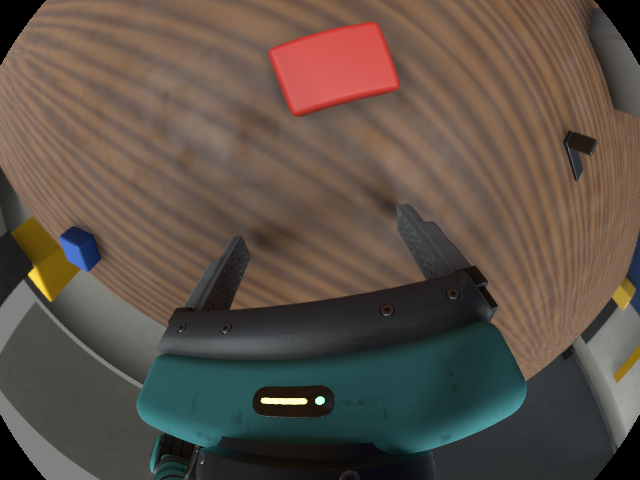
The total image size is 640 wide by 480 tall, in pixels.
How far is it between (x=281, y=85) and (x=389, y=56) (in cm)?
5.7

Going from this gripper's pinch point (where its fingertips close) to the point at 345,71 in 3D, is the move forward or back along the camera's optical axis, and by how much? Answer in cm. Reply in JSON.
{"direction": "back", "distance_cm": 6.8}

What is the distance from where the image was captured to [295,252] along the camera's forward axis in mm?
178

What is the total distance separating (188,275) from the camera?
0.639 feet

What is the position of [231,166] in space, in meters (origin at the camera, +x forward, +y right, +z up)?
(0.141, -0.063, 0.052)

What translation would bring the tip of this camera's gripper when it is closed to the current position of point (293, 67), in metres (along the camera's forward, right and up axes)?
(-0.069, -0.012, 0.079)

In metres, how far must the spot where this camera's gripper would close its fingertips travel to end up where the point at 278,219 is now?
0.034

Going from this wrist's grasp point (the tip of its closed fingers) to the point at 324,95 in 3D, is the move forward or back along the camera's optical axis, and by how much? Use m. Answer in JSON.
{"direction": "back", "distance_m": 0.061}

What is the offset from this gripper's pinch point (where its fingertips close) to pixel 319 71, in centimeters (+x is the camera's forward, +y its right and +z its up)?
(-6.8, 0.0, 7.6)

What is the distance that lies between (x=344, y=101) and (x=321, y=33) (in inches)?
1.55

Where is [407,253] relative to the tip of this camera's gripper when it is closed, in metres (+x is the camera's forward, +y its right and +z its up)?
(0.026, 0.076, -0.017)

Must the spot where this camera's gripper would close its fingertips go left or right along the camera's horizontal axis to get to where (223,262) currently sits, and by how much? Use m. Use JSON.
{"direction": "left", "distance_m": 0.059}

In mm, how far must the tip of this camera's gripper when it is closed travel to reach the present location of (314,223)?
14

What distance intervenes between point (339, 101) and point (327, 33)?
3.8 cm

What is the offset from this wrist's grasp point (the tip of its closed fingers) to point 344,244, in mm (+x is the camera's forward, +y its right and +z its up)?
(21, 20, -9)

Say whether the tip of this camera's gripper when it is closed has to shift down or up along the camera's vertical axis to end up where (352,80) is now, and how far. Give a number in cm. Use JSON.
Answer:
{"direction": "up", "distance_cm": 7.3}

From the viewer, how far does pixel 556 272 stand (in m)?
0.201

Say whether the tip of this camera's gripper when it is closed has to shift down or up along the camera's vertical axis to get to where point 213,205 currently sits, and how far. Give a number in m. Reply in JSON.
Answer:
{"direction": "up", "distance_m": 0.022}

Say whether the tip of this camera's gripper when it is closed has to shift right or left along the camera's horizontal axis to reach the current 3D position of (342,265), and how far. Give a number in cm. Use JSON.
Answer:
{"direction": "right", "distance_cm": 2.0}

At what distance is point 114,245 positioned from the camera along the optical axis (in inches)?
6.98
